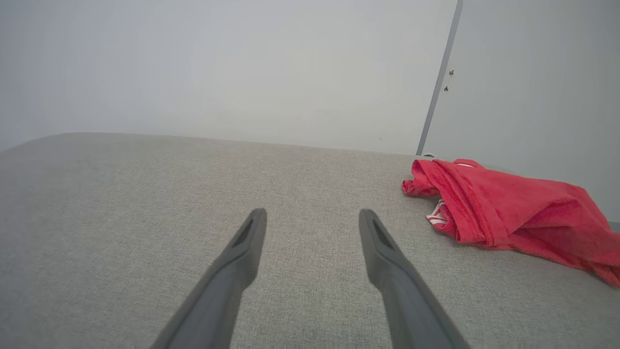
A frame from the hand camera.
Query: Camera distance of the surface at (550, 101), in meters? Digits only.
Result: 0.60
Query: Is the surface at (465, 208) nearer to the camera than the surface at (109, 266), or the other way round?
Result: surface at (109, 266)
Query: what's the real distance the surface at (550, 101) to the surface at (109, 266)
[meters] Digits only.
Result: 0.94
Query: What's the spatial distance between the surface at (466, 16) and the surface at (227, 135), in meters? Digits only.
Result: 0.67
Query: The surface at (466, 16) vs the surface at (151, 268): is the first one farther from the camera?
Result: Yes.
Query: Is it more than 1.3 m from the camera to the surface at (140, 123)?
Result: No.
Query: Give the depth of the surface at (227, 135) relative to the camera. [meters] Digits only.
Result: 0.70
Query: What's the straight distance from the surface at (140, 123) over to the surface at (465, 208), in meters? Digits only.
Result: 0.84
